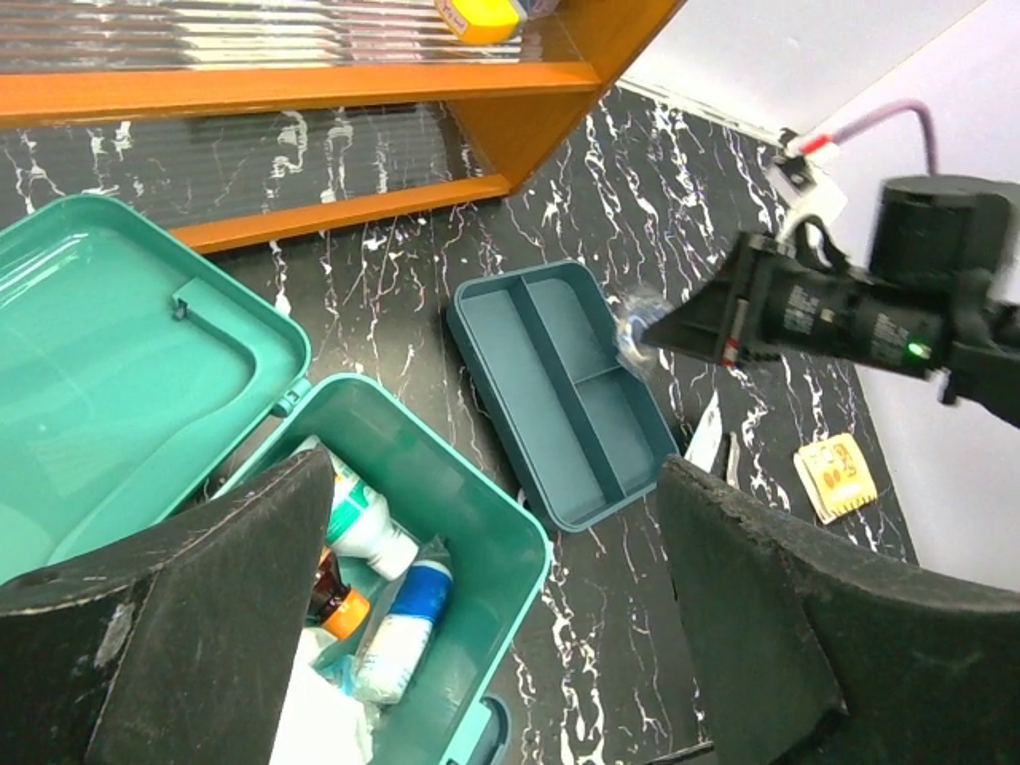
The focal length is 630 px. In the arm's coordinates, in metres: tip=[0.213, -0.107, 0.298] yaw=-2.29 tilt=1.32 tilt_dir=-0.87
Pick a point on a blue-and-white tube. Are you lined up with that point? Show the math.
Blue-and-white tube: pixel (399, 622)
Where the gripper would land, going straight down: (259, 579)
Offset right in the picture ~ 0.074 m
Offset up in the picture ~ -0.024 m
Picture right, in the arm's axes = (cos(yaw), sin(yaw)) = (cos(-2.29), sin(-2.29)) = (-0.659, -0.752)
Picture up, in the arm's axes = (-sin(yaw), cos(yaw)) = (0.752, -0.659)
Move = offset right * picture right + offset up * picture up = 0.074 * (-0.659, -0.752) + (-0.024) * (0.752, -0.659) = (-0.067, -0.040) m
Target = tip + move = (0.213, -0.107) + (-0.067, -0.040) = (0.146, -0.147) m
Distance to move = sqrt((-0.067)**2 + (-0.040)**2) = 0.078 m
Lined up (within 0.02 m)? 0.078 >= 0.02, so no
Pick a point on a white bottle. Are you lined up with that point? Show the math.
White bottle: pixel (365, 521)
Where the gripper would land, going straight down: (259, 579)
Offset right in the picture ~ 0.049 m
Offset up in the picture ~ 0.032 m
Picture right, in the arm's axes = (cos(yaw), sin(yaw)) = (cos(-2.29), sin(-2.29)) = (-0.659, -0.752)
Picture up, in the arm's axes = (-sin(yaw), cos(yaw)) = (0.752, -0.659)
Move = offset right * picture right + offset up * picture up = 0.049 * (-0.659, -0.752) + 0.032 * (0.752, -0.659) = (-0.008, -0.058) m
Target = tip + move = (0.213, -0.107) + (-0.008, -0.058) = (0.205, -0.165) m
Distance to move = sqrt((-0.008)**2 + (-0.058)**2) = 0.059 m
Lined up (within 0.02 m)? 0.059 >= 0.02, so no
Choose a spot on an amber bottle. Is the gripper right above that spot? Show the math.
Amber bottle: pixel (337, 608)
Where the gripper would land, going straight down: (259, 579)
Offset right in the picture ~ 0.039 m
Offset up in the picture ~ -0.017 m
Picture right, in the arm's axes = (cos(yaw), sin(yaw)) = (cos(-2.29), sin(-2.29)) = (-0.659, -0.752)
Picture up, in the arm's axes = (-sin(yaw), cos(yaw)) = (0.752, -0.659)
Move = offset right * picture right + offset up * picture up = 0.039 * (-0.659, -0.752) + (-0.017) * (0.752, -0.659) = (-0.038, -0.018) m
Target = tip + move = (0.213, -0.107) + (-0.038, -0.018) = (0.175, -0.125) m
Distance to move = sqrt((-0.038)**2 + (-0.018)**2) = 0.042 m
Lined up (within 0.02 m)? 0.042 >= 0.02, so no
